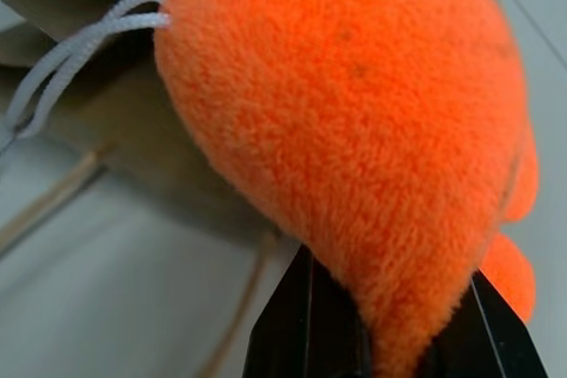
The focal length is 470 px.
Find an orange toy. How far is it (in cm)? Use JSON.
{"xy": [338, 60], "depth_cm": 6.5}
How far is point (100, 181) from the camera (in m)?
0.157
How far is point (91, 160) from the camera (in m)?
0.157
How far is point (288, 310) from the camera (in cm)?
6.2
